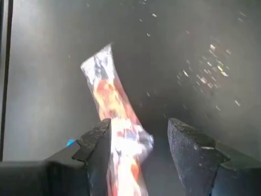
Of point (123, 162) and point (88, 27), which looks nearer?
point (123, 162)

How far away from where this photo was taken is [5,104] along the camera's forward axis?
0.18 meters

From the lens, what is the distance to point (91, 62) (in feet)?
0.52

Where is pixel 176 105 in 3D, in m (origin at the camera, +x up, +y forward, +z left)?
(-0.006, 0.139, -0.035)

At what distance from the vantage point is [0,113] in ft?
0.60

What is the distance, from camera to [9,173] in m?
0.03

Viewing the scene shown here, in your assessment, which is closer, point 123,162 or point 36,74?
point 123,162

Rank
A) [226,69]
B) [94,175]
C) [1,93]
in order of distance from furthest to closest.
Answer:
[1,93]
[226,69]
[94,175]

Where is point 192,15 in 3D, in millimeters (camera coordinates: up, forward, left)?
(64, 139, -48)

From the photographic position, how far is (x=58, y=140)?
166 mm

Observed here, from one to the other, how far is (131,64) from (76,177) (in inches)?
4.59

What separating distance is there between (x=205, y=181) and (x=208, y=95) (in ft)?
0.26

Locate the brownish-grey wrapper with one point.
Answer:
(113, 117)

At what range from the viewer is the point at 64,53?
167 millimetres

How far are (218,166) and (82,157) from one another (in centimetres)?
4.7

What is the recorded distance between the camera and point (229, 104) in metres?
0.13

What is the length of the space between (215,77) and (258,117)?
0.04 metres

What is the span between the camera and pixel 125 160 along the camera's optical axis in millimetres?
140
